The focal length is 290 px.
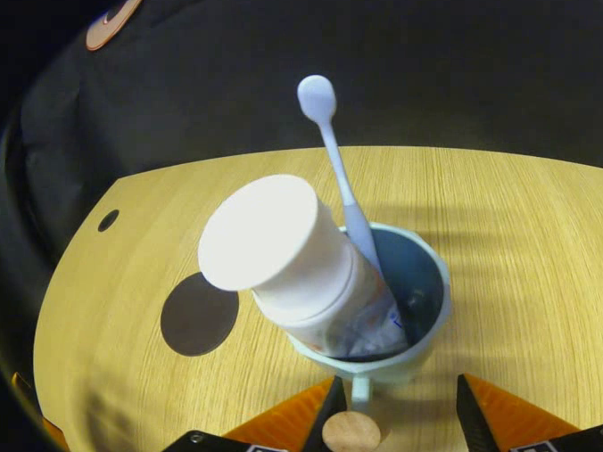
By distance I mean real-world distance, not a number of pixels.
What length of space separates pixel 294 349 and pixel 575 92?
1.322ft

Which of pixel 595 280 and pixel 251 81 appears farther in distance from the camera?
pixel 251 81

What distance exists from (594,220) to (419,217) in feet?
0.675

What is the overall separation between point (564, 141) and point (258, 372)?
0.439 metres

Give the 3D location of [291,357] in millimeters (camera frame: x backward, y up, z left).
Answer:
(-188, -106, 13)

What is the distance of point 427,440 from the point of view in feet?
0.386

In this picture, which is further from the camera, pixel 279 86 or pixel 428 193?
pixel 279 86

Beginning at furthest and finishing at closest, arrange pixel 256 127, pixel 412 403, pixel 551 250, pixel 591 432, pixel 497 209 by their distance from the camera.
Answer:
pixel 256 127 > pixel 497 209 > pixel 551 250 > pixel 412 403 > pixel 591 432

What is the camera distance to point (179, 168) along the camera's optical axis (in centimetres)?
45.8

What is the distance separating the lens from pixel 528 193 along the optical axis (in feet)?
0.775

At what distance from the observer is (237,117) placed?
1.201 ft

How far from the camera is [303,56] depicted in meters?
0.267

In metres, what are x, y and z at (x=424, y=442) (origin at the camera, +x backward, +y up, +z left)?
(-0.117, -0.154, -0.063)

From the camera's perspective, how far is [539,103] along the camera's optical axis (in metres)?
0.210

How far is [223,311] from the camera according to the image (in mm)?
232

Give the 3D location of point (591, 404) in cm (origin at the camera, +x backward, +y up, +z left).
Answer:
(-7.9, -14.4, -19.1)

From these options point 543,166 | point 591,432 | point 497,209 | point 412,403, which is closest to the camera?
point 591,432

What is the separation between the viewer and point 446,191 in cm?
26.7

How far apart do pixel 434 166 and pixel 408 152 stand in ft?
0.149

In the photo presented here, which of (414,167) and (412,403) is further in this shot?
(414,167)

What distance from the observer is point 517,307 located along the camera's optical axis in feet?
0.525

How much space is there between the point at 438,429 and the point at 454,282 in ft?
0.421

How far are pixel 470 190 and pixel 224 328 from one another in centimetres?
28.3
